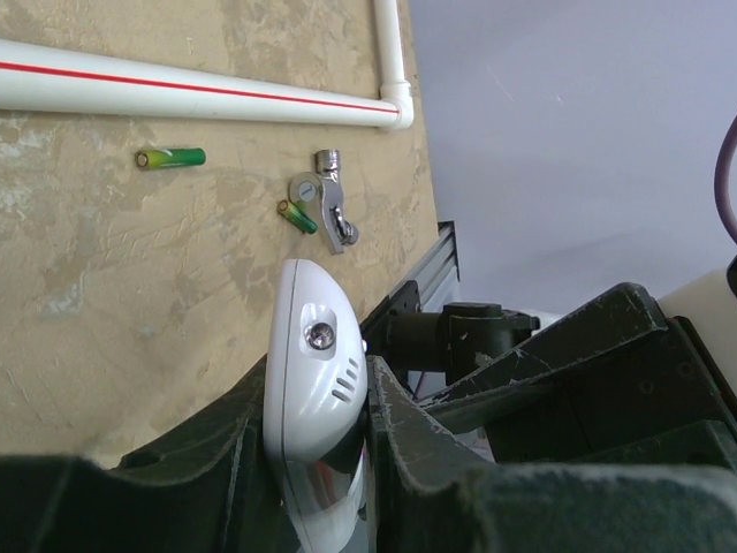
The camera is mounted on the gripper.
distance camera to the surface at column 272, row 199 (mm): 360
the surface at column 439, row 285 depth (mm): 718
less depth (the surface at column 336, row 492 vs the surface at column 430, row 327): surface at column 336, row 492
